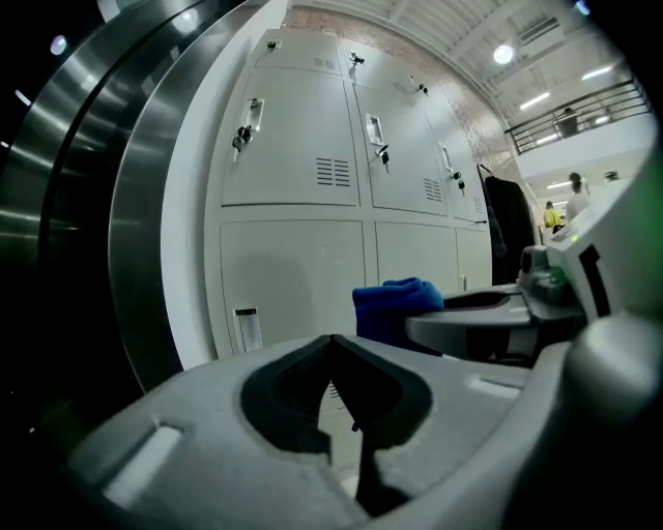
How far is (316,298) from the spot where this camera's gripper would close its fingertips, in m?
0.17

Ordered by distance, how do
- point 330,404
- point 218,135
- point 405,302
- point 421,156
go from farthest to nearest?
point 421,156 > point 330,404 > point 218,135 > point 405,302

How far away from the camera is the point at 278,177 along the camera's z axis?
25.5 centimetres

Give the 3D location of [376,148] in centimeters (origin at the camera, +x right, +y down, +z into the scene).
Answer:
(10.6, -27.4, 31.5)

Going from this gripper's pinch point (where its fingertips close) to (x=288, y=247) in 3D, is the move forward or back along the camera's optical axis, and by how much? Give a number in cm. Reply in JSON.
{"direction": "forward", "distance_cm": 15.1}

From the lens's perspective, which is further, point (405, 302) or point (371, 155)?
point (371, 155)

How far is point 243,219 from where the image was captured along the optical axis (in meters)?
0.24

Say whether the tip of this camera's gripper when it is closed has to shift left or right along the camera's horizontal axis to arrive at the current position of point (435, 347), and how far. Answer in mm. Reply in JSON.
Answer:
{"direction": "right", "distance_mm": 69}

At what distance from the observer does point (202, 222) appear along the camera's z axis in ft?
0.73

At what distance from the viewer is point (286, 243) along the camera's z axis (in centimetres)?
26.0

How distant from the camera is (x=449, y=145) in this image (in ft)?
1.34

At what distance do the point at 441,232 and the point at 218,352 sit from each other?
0.57 meters

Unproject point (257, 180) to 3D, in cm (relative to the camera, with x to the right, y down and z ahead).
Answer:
(-13.3, -14.8, 24.5)

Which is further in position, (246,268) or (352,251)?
(352,251)

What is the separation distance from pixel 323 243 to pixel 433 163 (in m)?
0.43

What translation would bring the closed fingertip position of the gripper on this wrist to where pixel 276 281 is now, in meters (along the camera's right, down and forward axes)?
(-0.102, -0.023, 0.145)

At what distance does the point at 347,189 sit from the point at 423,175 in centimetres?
24.3

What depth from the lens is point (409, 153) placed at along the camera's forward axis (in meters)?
0.34

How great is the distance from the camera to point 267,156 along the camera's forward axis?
0.815 feet

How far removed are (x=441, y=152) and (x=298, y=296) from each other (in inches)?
24.15

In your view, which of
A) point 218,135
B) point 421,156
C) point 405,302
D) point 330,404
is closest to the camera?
point 405,302

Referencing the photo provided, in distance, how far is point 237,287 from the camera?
0.779 ft

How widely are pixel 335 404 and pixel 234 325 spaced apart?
281 millimetres

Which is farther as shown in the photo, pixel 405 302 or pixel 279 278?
pixel 279 278

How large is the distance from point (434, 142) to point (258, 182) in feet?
1.81

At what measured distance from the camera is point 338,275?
0.933 ft

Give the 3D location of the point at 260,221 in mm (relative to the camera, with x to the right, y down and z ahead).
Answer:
(-121, -72, 248)
